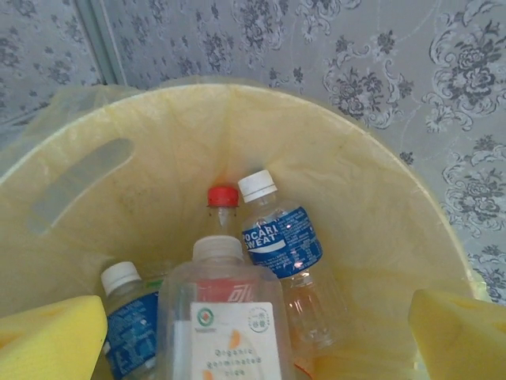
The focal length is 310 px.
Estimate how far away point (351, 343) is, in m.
0.237
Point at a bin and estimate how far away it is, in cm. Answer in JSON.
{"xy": [104, 185], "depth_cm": 23.1}
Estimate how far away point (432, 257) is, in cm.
18.5
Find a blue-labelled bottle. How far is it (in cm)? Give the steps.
Location: (281, 243)
Opposite edges: (250, 175), (329, 345)
Size in pixels = √((329 − 250)² + (345 − 175)²) = 187 px
True size ≈ 15.0 cm
Depth = focal length × true size / size in pixels = 310 × 15.0 / 187 = 24.9 cm
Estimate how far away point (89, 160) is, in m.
0.206
